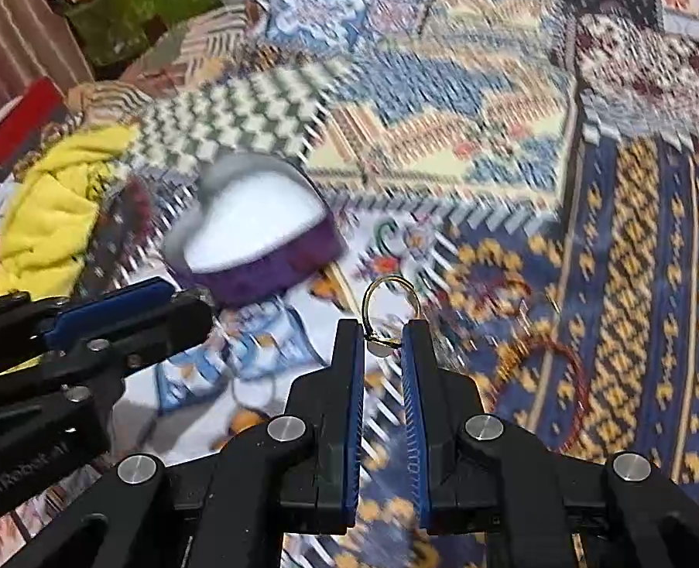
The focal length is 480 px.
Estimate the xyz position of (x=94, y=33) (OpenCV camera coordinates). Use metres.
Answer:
(-0.968, -0.888, 1.412)

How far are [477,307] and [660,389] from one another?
10.2 centimetres

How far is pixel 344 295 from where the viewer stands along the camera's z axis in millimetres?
256

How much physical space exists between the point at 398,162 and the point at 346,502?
234mm

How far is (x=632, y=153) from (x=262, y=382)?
0.236 meters

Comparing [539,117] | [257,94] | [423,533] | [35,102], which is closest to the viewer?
[423,533]

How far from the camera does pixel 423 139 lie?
0.281 meters

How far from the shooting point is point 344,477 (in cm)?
7.6

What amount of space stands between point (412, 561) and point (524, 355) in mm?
108

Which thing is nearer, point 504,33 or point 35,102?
point 504,33

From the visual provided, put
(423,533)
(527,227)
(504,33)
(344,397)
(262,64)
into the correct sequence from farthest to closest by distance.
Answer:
(262,64) → (504,33) → (527,227) → (423,533) → (344,397)

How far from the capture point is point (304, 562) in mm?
175

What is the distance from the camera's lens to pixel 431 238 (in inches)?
10.08

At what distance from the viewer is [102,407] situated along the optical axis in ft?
0.391

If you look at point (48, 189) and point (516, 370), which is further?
point (48, 189)

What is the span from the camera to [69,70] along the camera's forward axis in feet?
4.956

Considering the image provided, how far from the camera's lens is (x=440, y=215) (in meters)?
0.255

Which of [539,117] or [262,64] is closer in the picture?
[539,117]

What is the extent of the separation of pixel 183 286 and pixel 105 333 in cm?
10.6

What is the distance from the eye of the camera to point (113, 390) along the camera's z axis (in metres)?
0.132

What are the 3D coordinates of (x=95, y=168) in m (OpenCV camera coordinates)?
(-0.321, -0.135, 0.528)

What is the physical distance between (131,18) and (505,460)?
1716mm

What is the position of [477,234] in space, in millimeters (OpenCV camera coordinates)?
(68, -26, 245)
